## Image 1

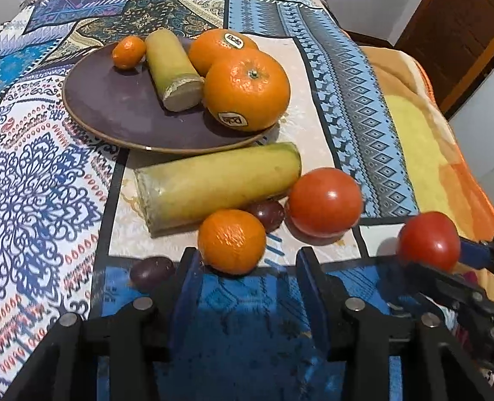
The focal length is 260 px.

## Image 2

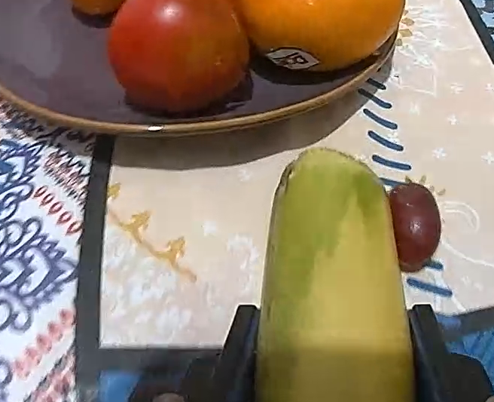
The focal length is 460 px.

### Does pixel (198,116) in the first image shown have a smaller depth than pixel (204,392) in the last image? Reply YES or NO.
NO.

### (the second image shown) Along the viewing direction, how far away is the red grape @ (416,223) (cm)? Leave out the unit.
13.1

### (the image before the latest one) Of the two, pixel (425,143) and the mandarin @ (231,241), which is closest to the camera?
mandarin @ (231,241)

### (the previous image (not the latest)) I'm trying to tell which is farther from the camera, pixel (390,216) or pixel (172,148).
pixel (390,216)

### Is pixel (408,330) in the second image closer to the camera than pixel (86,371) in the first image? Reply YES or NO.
NO.

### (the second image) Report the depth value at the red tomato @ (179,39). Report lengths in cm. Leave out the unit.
12.9

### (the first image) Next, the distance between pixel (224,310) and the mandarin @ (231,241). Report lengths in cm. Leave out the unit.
3.9

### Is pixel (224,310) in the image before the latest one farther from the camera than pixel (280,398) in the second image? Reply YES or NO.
YES.

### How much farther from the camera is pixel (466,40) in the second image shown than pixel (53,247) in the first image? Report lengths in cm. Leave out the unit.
7.5

